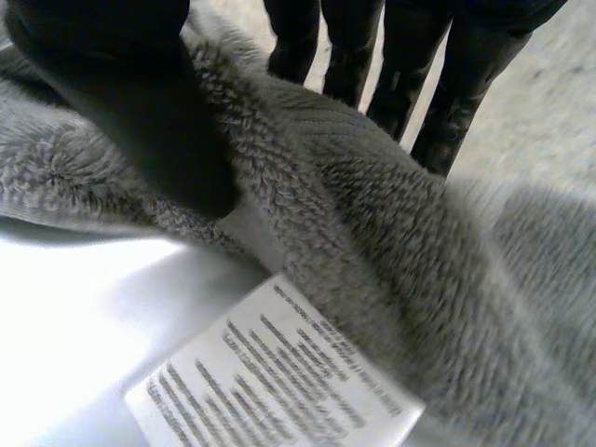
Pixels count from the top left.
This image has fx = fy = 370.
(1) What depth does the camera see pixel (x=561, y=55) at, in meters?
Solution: 0.431 m, roughly.
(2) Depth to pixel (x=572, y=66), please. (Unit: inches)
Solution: Pixel (x=572, y=66) sits about 16.8 in away.
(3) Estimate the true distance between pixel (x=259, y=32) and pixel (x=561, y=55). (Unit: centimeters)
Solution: approx 48.7 cm
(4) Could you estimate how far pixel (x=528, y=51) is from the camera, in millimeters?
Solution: It's about 449 mm away.
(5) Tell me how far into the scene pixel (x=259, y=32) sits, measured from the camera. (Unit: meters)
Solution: Looks like 0.687 m.
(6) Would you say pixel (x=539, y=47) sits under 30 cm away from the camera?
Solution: No.
